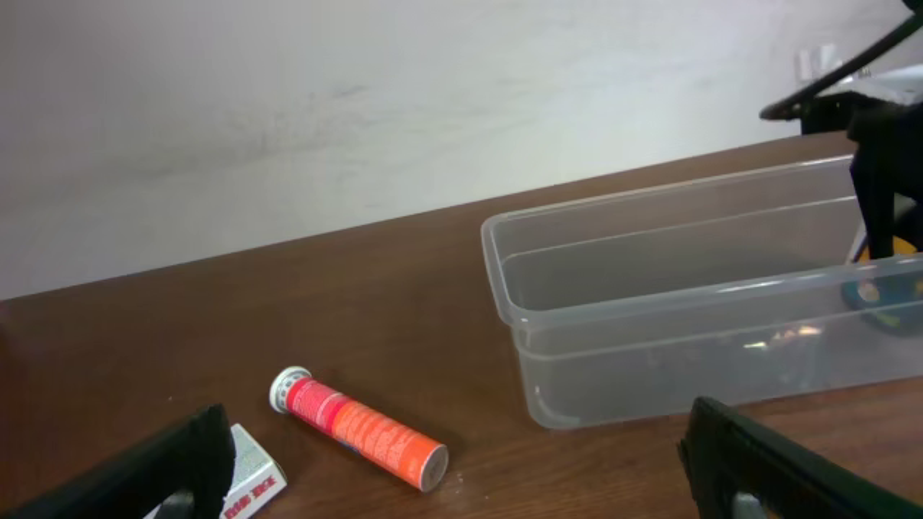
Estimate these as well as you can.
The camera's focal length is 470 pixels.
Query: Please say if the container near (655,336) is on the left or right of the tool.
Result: Right.
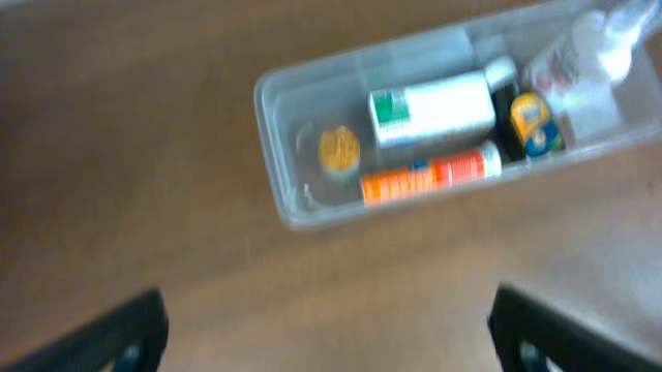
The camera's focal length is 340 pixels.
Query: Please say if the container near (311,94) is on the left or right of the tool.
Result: Left.
